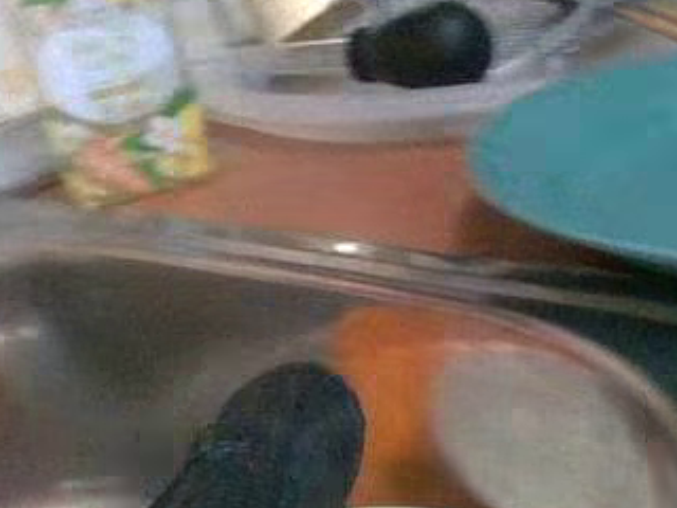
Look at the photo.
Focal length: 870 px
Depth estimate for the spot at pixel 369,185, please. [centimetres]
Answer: That's 40.6 centimeters.
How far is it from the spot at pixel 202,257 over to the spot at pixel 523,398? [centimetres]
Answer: Roughly 15.1 centimeters.
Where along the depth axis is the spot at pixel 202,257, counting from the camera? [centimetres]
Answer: Somewhere near 35.3 centimeters.
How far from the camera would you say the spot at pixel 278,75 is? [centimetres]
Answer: Approximately 53.5 centimeters.
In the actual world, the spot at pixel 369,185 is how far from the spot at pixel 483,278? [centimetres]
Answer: approx 13.3 centimeters
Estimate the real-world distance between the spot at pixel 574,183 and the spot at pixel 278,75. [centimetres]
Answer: ~26.1 centimeters
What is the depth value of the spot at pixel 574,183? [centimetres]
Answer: 31.9 centimeters.
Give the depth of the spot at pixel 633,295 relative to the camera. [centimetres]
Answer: Approximately 25.2 centimeters.
